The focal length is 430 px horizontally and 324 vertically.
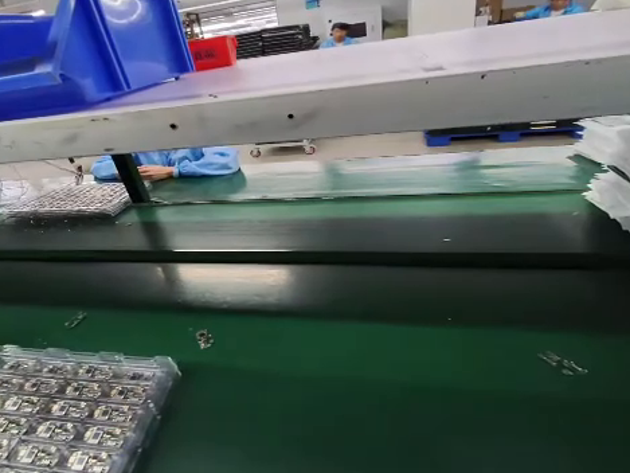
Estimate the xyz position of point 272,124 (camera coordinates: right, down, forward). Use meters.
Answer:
(-0.034, -0.119, 0.336)

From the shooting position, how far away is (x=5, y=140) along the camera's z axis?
0.37 metres

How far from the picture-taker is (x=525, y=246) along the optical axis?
953mm

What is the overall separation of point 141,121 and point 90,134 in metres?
0.06

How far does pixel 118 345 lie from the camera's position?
658mm

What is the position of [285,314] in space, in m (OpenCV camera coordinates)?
(-0.050, 0.166, 0.706)

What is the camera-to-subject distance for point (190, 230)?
1.08 m

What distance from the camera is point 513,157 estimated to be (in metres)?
1.44

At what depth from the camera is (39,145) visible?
37.2cm

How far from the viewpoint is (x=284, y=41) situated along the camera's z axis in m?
2.86

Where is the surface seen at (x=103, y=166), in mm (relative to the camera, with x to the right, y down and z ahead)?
(-770, -335, 1442)

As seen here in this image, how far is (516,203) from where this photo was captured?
106.8 centimetres

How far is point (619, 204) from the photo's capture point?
882mm
